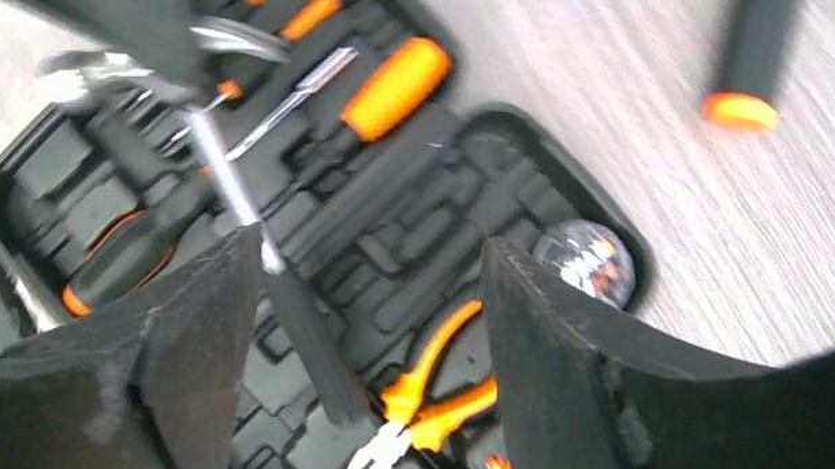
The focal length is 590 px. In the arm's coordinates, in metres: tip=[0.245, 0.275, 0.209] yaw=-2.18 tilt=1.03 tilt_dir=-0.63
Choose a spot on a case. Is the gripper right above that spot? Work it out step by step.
Case: at (461, 181)
Where the gripper would land: (366, 256)
Gap right in the image ≈ 0.053 m
Gap up in the image ≈ 0.042 m
Image right, in the arm's axes = (cos(yaw), sin(yaw)) = (cos(-2.18), sin(-2.18)) = (-0.572, -0.820)
Image up, in the arm's axes = (-sin(yaw), cos(yaw)) = (0.820, -0.572)
Move = gap right · image right + gap up · image up = 0.053 · (-0.572, -0.820) + 0.042 · (0.820, -0.572) = (0.004, -0.067) m
Goal = tip + move = (0.245, 0.275) + (0.004, -0.067) = (0.249, 0.208) m
Distance to move = √(0.004² + (-0.067)²) = 0.067 m
Lined up (within 0.02 m)? 0.067 ≥ 0.02, so no
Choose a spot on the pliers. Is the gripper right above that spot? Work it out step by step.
Pliers: at (420, 427)
Where the gripper would land: (366, 256)
Gap right in the image ≈ 0.029 m
Gap up in the image ≈ -0.088 m
Image right, in the arm's axes = (cos(yaw), sin(yaw)) = (cos(-2.18), sin(-2.18)) = (-0.572, -0.820)
Image up, in the arm's axes = (-sin(yaw), cos(yaw)) = (0.820, -0.572)
Move = gap right · image right + gap up · image up = 0.029 · (-0.572, -0.820) + (-0.088) · (0.820, -0.572) = (-0.089, 0.027) m
Goal = tip + move = (0.245, 0.275) + (-0.089, 0.027) = (0.156, 0.302) m
Distance to move = √((-0.089)² + 0.027²) = 0.093 m
Lined up (within 0.02 m)? 0.093 ≥ 0.02, so no
